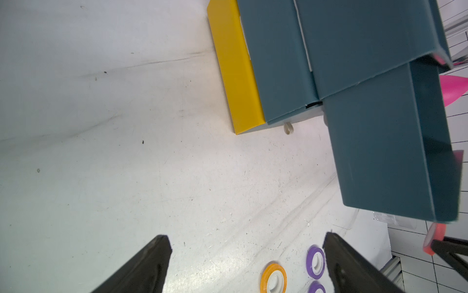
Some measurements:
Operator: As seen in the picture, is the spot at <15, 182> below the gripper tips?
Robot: no
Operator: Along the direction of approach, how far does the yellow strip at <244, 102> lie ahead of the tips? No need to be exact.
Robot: 17 centimetres
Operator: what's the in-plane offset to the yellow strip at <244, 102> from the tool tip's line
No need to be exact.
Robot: right by 1 centimetre, then up by 4 centimetres
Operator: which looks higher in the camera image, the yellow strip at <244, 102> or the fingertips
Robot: the yellow strip at <244, 102>
